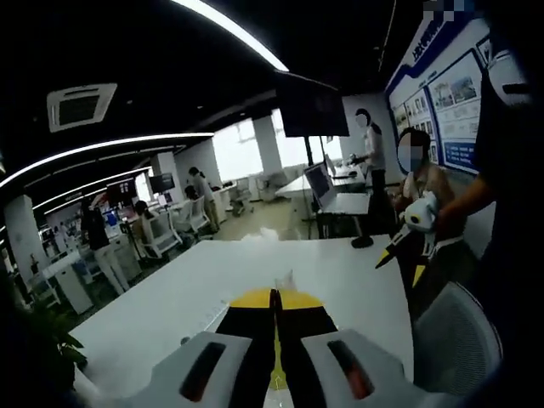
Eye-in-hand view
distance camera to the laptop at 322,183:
104.6cm.
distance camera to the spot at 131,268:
209.3cm.
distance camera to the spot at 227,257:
89.0cm.
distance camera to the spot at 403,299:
36.3cm.
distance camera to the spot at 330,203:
102.1cm.
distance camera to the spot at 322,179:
107.0cm.
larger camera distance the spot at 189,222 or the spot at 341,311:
The spot at 189,222.
